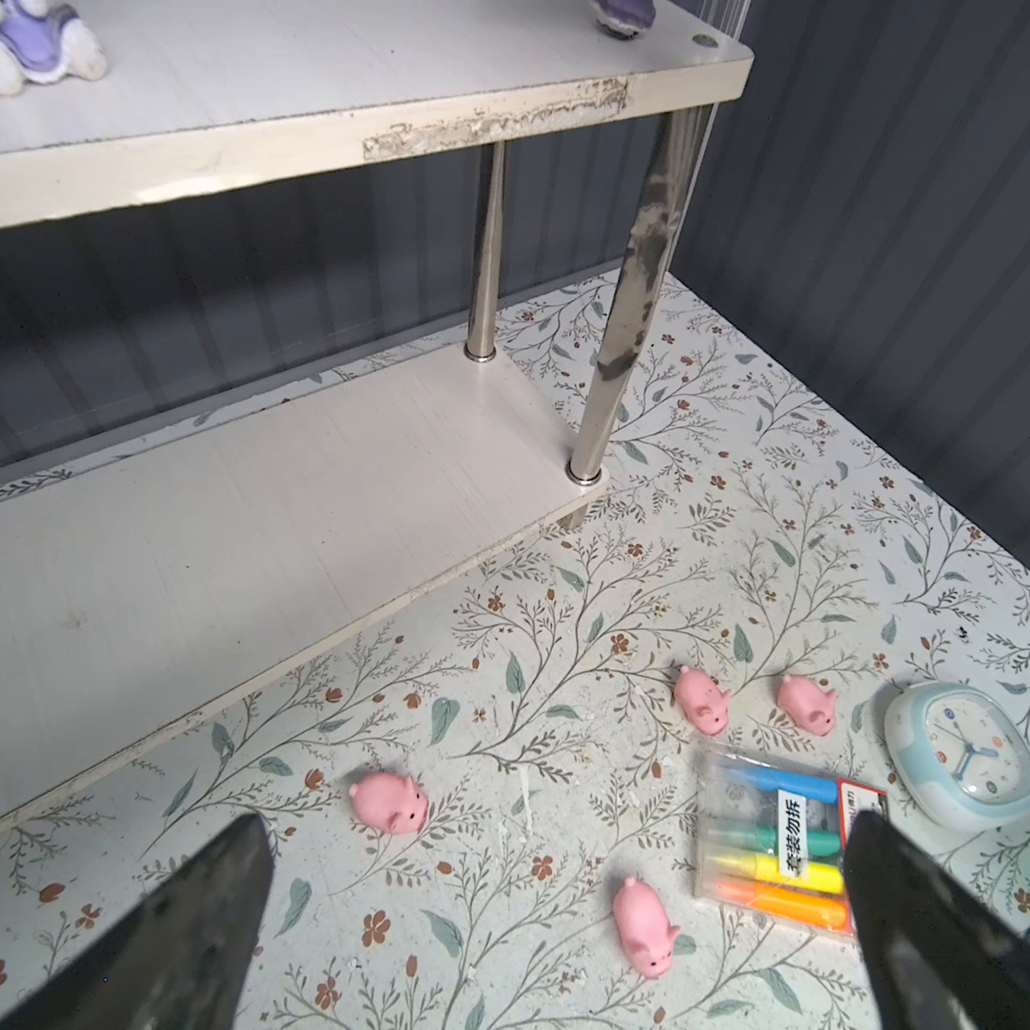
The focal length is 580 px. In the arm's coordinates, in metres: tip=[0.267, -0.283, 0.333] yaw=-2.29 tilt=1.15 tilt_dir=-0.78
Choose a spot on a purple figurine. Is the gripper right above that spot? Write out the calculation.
Purple figurine: at (9, 40)
Where the gripper would land: (479, 969)
Error right in the picture ≈ -0.141 m
Error up in the picture ≈ 0.156 m
Picture right, in the arm's axes = (cos(yaw), sin(yaw)) = (cos(-2.29), sin(-2.29)) = (-0.659, -0.752)
Picture up, in the arm's axes = (-sin(yaw), cos(yaw)) = (0.752, -0.659)
Move = error right · picture right + error up · picture up = -0.141 · (-0.659, -0.752) + 0.156 · (0.752, -0.659) = (0.210, 0.003) m
New position = tip + move = (0.267, -0.283) + (0.210, 0.003) = (0.477, -0.280) m
Length of the move = √(0.210² + 0.003²) = 0.210 m
Lined up (within 0.02 m)? 0.210 ≥ 0.02, so no
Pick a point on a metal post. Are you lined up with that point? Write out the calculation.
Metal post: at (489, 212)
Where the gripper would land: (479, 969)
Error right in the picture ≈ -0.032 m
Error up in the picture ≈ 0.422 m
Picture right, in the arm's axes = (cos(yaw), sin(yaw)) = (cos(-2.29), sin(-2.29)) = (-0.659, -0.752)
Picture up, in the arm's axes = (-sin(yaw), cos(yaw)) = (0.752, -0.659)
Move = error right · picture right + error up · picture up = -0.032 · (-0.659, -0.752) + 0.422 · (0.752, -0.659) = (0.338, -0.254) m
New position = tip + move = (0.267, -0.283) + (0.338, -0.254) = (0.605, -0.537) m
Length of the move = √(0.338² + (-0.254)²) = 0.423 m
Lined up (within 0.02 m)? 0.423 ≥ 0.02, so no
